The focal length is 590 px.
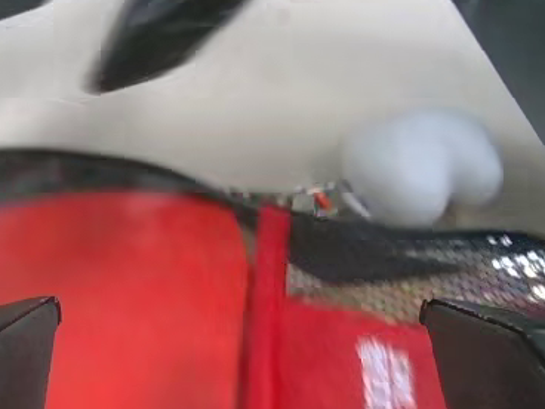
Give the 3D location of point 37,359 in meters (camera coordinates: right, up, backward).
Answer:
(-0.036, -0.024, -0.085)

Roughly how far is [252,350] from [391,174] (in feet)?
0.40

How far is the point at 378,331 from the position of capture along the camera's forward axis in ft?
0.63

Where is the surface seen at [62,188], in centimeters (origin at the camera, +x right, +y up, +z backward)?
(-8.3, 0.6, -22.5)

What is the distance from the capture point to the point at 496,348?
0.08 meters

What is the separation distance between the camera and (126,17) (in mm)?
143

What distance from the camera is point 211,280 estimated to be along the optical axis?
20.3cm

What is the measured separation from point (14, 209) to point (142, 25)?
0.11 metres

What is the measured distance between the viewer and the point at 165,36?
14.9 cm

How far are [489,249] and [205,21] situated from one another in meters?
0.14

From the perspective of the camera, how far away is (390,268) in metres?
0.22

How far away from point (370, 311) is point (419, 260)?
3.4cm

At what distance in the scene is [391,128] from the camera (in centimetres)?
27.9

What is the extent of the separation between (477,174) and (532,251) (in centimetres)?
6.0

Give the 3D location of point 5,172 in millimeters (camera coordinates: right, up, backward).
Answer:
(-105, 13, -221)

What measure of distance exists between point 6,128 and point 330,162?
16.3 centimetres

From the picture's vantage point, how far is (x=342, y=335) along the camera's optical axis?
0.19m

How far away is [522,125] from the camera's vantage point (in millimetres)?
360
